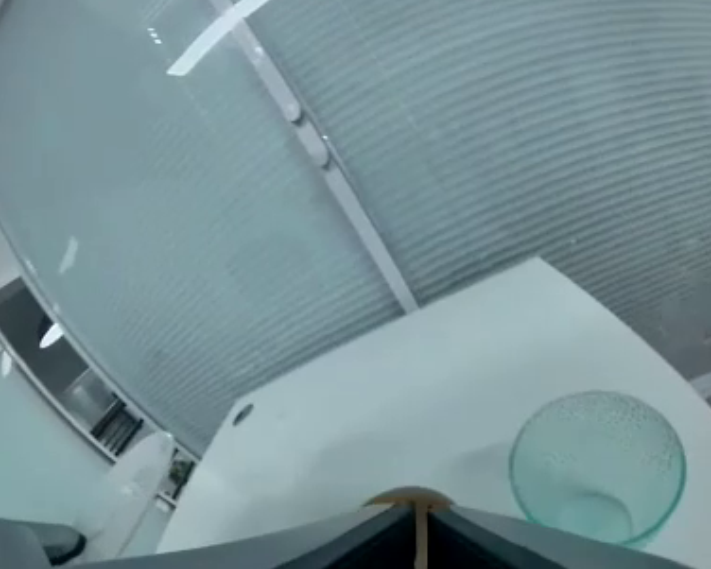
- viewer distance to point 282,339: 755 millimetres.
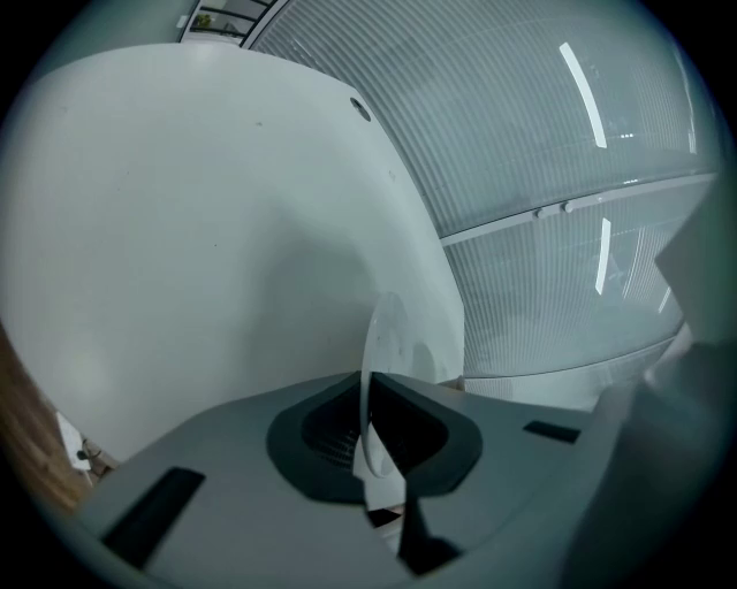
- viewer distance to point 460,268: 661 millimetres.
